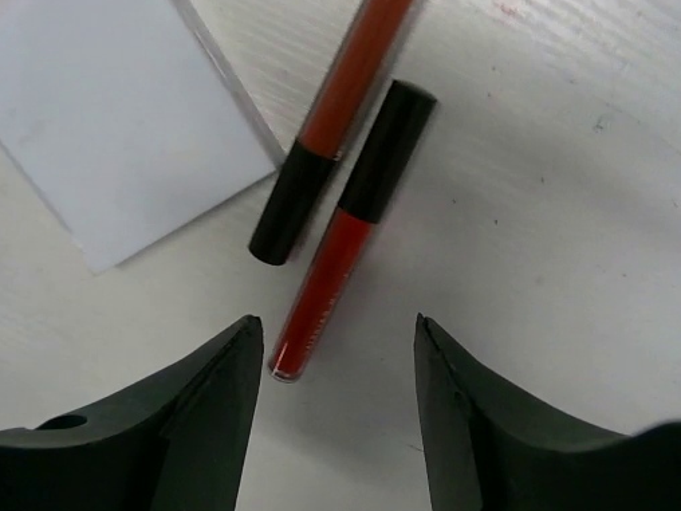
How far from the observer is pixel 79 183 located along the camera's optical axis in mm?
163

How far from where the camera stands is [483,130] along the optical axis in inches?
5.78

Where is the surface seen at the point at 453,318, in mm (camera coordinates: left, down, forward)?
(-37, 21, 171)

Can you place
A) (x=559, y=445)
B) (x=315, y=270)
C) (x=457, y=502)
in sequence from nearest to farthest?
(x=559, y=445), (x=457, y=502), (x=315, y=270)

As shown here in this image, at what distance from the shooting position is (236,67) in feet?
0.50

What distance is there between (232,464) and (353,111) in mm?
95

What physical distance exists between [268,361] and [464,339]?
6.8cm

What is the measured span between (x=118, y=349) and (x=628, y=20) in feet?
0.64

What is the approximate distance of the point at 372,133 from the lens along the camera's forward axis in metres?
0.15

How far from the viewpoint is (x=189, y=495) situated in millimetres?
86

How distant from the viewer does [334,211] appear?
158mm

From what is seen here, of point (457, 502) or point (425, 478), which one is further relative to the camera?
point (425, 478)

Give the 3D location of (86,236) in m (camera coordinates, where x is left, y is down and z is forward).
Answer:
(0.081, -0.006, 0.171)

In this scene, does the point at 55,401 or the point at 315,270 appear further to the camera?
the point at 55,401

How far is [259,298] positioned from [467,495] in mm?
116

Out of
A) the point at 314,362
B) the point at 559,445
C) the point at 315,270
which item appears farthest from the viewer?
the point at 314,362

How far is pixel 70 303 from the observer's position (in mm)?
196

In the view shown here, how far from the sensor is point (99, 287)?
0.626 feet

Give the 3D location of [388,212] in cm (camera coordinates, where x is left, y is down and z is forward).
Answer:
(-1.5, -1.3, 16.1)

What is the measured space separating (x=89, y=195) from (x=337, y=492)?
14.6 centimetres

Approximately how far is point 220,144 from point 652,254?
130 millimetres

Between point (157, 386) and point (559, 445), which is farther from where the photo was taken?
point (157, 386)

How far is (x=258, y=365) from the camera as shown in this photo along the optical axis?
0.14 meters
